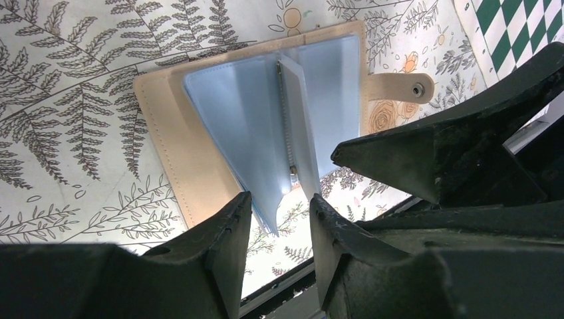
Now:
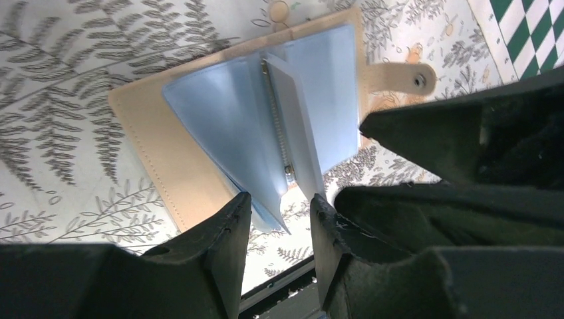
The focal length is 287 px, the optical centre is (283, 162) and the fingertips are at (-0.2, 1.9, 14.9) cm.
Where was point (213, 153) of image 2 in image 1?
[225, 150]
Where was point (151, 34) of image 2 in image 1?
[177, 35]
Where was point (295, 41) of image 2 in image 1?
[307, 46]
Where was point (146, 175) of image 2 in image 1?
[164, 171]
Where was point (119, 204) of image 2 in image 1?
[139, 199]
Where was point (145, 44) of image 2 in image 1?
[171, 44]
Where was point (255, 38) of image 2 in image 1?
[271, 40]
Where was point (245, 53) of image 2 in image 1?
[262, 53]
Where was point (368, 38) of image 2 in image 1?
[370, 45]
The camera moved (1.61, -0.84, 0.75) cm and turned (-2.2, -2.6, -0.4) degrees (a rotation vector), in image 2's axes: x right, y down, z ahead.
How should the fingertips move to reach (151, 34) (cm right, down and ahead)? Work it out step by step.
Same point in image 1: (177, 35)
Lens distortion: small
Corrected for the turn = (177, 35) rotated by (2.2, 2.6, 0.4) degrees = (191, 23)
Shift in x = 191 − 151 = 40 px
Pixels from centre = 191 − 283 = -92 px
Depth = (focal length × move right − pixels from centre × move ahead) ÷ shift = (287 × 1.61 − (-92) × 0.75) ÷ 40 = (462.07 − (-69)) ÷ 40 = 531.07 ÷ 40 = 13.3 cm
Right of the camera = (x − centre x) × depth ÷ focal length = (151 − 283) × 13.3 ÷ 287 = -6.1 cm
Down from the camera = (y − centre y) × depth ÷ focal length = (34 − 162) × 13.3 ÷ 287 = -5.9 cm
Offset = (right, down, depth) − fingertips = (-6.1, -5.9, 13.3) − (-0.2, 1.9, 14.9) = (-5.9, -7.8, -1.6) cm
If I closed now, would that point be between the fingertips? no
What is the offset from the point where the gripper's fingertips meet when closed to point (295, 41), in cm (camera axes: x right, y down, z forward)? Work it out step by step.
Same point in image 1: (307, 46)
Lens distortion: small
Corrected for the turn = (307, 46) rotated by (2.2, 2.6, 0.4) degrees = (322, 33)
Shift in x = 322 − 295 = 27 px
Pixels from centre = 322 − 283 = 39 px
Depth = (focal length × move right − pixels from centre × move ahead) ÷ shift = (287 × 1.61 − 39 × 0.75) ÷ 27 = (462.07 − 29.25) ÷ 27 = 432.82 ÷ 27 = 16.0 cm
Right of the camera = (x − centre x) × depth ÷ focal length = (295 − 283) × 16.0 ÷ 287 = 0.7 cm
Down from the camera = (y − centre y) × depth ÷ focal length = (41 − 162) × 16.0 ÷ 287 = -6.7 cm
Offset = (right, down, depth) − fingertips = (0.7, -6.7, 16.0) − (-0.2, 1.9, 14.9) = (0.9, -8.6, 1.1) cm
If I closed now, would that point be between the fingertips? no
